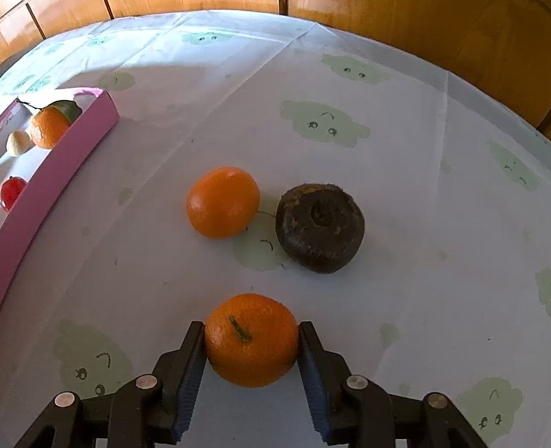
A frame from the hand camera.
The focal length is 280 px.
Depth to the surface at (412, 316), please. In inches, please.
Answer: 5.2 inches
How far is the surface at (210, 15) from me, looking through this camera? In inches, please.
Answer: 12.1 inches
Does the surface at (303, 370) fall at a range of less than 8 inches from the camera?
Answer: yes
